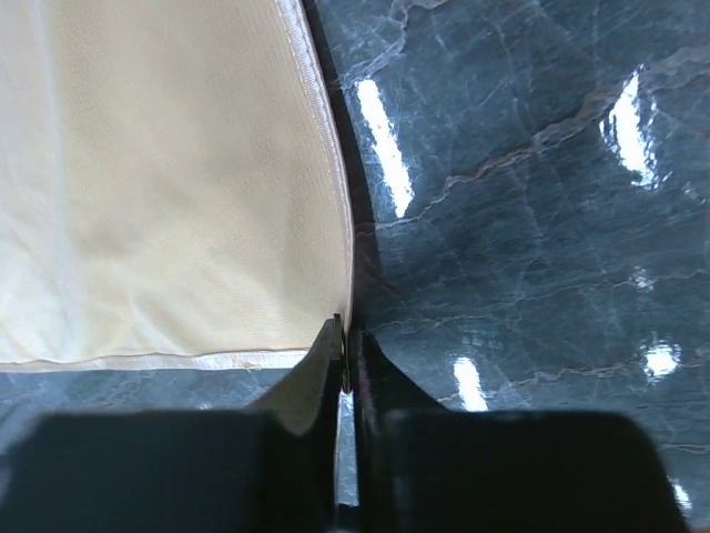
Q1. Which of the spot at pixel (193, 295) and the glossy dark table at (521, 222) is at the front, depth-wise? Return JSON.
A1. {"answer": "glossy dark table at (521, 222)"}

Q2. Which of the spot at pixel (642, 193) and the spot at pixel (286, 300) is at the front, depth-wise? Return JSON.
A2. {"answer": "spot at pixel (642, 193)"}

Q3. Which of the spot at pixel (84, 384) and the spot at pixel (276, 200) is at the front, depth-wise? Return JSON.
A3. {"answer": "spot at pixel (276, 200)"}

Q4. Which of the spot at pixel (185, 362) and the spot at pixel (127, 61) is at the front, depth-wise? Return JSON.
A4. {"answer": "spot at pixel (127, 61)"}

